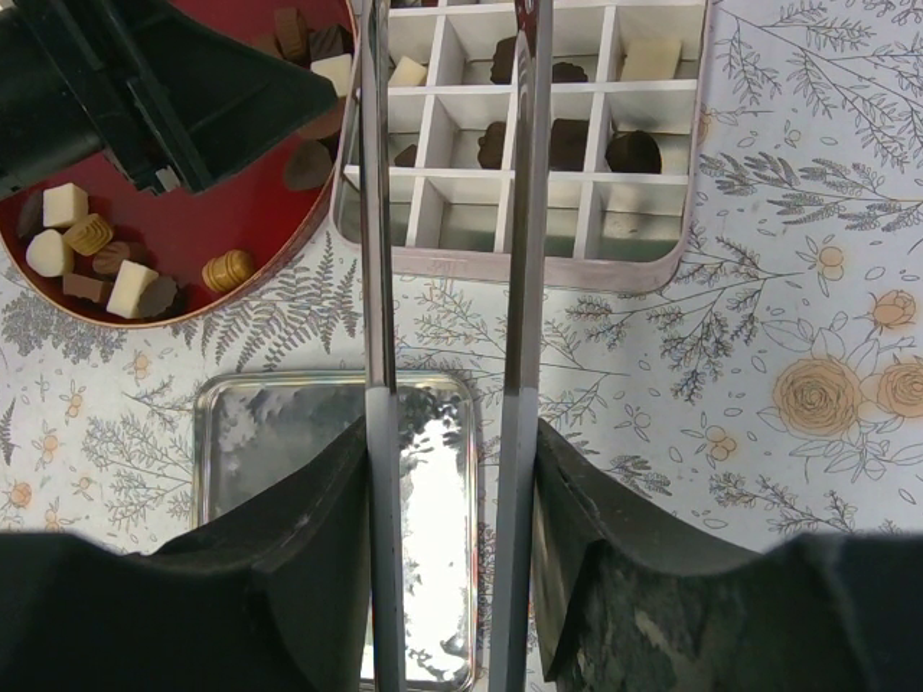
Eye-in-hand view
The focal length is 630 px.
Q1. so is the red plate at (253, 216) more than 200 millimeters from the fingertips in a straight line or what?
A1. yes

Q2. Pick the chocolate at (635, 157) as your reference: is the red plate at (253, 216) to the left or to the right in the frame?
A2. left

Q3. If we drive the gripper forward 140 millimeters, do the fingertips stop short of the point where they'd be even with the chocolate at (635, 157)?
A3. yes

